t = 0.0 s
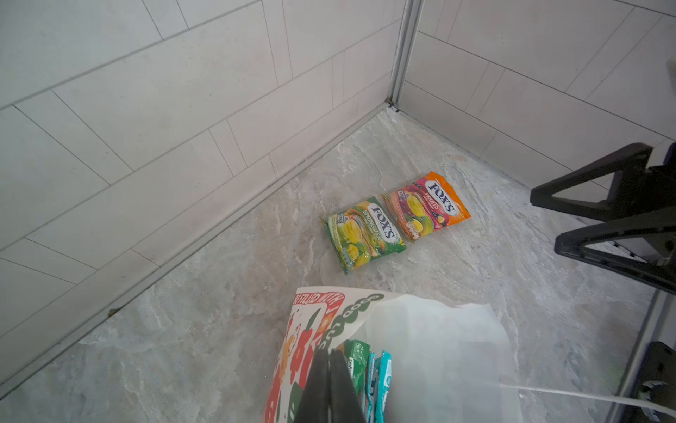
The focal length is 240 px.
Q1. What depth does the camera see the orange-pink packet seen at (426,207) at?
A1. 51.6 centimetres

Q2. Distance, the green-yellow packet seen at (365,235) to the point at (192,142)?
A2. 36.4 centimetres

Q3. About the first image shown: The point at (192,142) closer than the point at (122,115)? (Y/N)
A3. N

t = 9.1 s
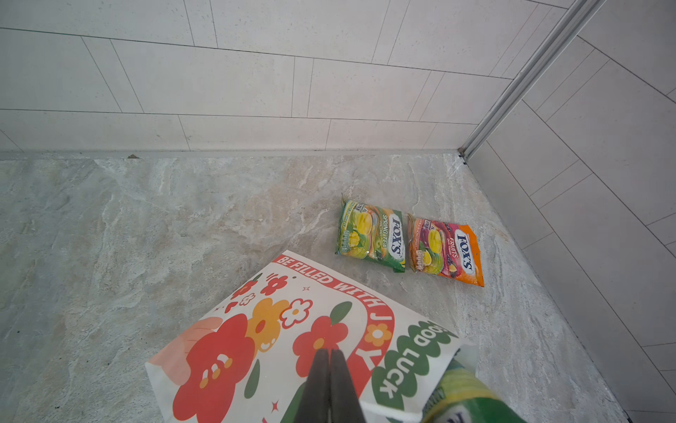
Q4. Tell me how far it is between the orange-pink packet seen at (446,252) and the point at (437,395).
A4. 39.9 centimetres

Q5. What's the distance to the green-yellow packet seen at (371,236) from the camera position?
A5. 46.6 centimetres

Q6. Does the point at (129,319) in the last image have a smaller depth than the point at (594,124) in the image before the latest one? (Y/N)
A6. Y

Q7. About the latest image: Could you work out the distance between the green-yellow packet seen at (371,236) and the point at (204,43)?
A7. 43.9 centimetres

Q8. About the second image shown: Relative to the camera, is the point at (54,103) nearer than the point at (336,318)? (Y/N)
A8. N

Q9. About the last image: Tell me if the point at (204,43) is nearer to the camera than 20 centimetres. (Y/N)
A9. N

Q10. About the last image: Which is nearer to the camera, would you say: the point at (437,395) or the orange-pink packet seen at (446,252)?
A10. The point at (437,395)

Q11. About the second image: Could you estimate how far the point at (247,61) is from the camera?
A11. 44.1 centimetres

